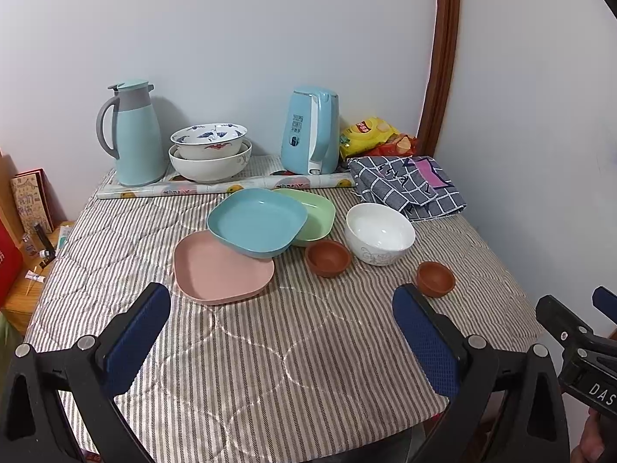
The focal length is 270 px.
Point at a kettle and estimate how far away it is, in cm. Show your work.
Location: (311, 130)
Edges: (309, 174), (310, 86)
Apparent size = √((310 − 309)² + (174 − 86)²) = 88 px
True size ≈ 20.3 cm
Distance = focal length × true size / apparent size = 270 × 20.3 / 88 = 62.3 cm
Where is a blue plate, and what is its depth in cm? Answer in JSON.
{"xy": [259, 221], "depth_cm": 43.8}
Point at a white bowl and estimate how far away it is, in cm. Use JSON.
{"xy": [379, 235], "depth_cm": 45.2}
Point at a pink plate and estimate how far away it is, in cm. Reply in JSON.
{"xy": [213, 274], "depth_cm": 38.1}
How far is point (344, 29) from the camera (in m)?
0.58
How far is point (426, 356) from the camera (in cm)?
7.5
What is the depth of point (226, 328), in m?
0.31
